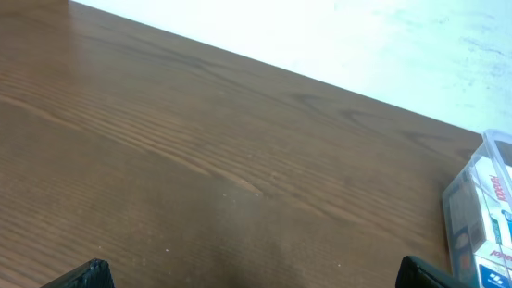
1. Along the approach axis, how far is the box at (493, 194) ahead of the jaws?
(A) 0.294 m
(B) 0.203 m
(B) 0.203 m
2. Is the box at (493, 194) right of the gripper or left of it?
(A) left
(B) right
(B) right
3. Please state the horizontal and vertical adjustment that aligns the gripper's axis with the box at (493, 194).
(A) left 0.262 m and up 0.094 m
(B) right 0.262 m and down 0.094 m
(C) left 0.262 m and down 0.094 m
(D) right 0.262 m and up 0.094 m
(B) right 0.262 m and down 0.094 m
